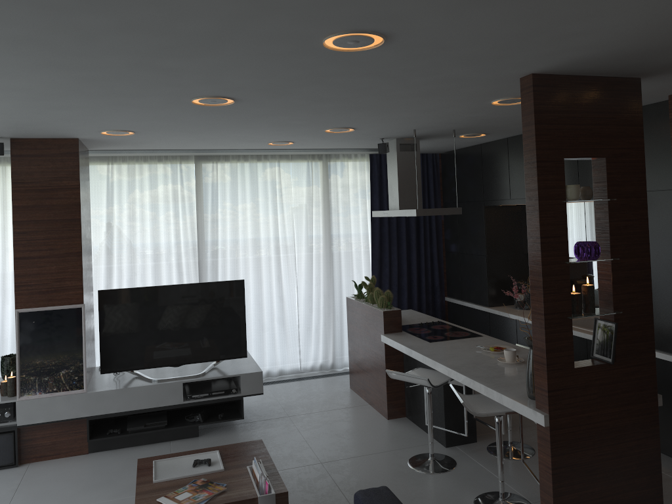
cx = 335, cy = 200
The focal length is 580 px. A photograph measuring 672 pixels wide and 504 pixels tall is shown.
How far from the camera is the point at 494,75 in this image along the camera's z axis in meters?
3.08

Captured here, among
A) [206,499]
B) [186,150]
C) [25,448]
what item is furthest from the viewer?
[186,150]

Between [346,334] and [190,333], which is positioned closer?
[190,333]

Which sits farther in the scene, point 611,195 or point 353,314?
point 353,314

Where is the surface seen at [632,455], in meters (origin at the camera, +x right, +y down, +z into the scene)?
(1.62, 1.40, 3.18)

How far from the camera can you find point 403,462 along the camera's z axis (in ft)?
14.0

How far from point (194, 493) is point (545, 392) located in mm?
1967

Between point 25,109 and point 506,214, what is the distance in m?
4.82

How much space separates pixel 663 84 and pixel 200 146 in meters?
3.91

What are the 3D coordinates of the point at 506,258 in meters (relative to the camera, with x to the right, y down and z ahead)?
(1.89, 0.64, 6.40)

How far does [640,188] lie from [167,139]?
3.65m

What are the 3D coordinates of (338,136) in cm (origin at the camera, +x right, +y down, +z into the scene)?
(2, -58, 526)

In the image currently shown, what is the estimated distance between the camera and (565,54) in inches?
107

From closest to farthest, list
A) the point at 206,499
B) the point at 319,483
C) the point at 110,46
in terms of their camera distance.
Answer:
the point at 110,46 < the point at 206,499 < the point at 319,483

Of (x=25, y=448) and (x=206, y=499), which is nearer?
(x=206, y=499)

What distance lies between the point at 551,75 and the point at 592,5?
1.07 m

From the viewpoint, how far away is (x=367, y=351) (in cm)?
560

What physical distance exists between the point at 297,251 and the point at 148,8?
197 inches

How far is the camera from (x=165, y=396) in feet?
15.8

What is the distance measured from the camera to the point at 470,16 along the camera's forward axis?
211cm

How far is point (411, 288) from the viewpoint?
7.14 m

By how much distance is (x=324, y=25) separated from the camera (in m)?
2.16

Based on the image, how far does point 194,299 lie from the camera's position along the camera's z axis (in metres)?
5.10
